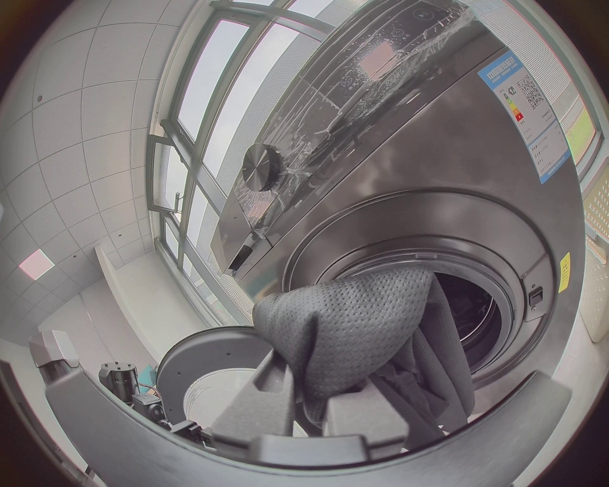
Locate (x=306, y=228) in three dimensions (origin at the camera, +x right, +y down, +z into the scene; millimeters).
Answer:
(2, -19, 203)

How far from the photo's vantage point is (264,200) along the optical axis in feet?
0.678

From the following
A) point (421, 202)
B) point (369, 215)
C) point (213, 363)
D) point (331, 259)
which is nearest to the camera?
point (421, 202)

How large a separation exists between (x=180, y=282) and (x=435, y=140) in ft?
13.586

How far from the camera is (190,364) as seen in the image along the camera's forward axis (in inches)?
9.44

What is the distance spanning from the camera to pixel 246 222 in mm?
244

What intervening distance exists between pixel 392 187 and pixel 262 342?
0.328 meters

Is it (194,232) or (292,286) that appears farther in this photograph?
(194,232)

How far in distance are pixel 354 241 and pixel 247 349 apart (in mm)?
281

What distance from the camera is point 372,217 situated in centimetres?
16.2

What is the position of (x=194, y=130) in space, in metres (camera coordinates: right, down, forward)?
(-1.144, -1.173, 1.303)

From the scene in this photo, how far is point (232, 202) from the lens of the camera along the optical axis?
258 millimetres

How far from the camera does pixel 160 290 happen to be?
2.740 metres

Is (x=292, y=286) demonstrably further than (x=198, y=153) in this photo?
No

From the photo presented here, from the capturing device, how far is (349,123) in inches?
4.75

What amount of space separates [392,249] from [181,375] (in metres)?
0.443

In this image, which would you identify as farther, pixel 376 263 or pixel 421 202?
pixel 376 263

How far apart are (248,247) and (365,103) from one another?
25.6 centimetres

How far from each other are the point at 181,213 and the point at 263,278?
97.86 inches

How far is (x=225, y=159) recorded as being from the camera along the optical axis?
1298mm

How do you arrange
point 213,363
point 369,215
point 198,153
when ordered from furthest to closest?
1. point 198,153
2. point 213,363
3. point 369,215

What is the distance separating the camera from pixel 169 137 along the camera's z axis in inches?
53.54

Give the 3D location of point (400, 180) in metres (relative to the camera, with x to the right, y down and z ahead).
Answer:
(0.085, -0.055, 0.129)
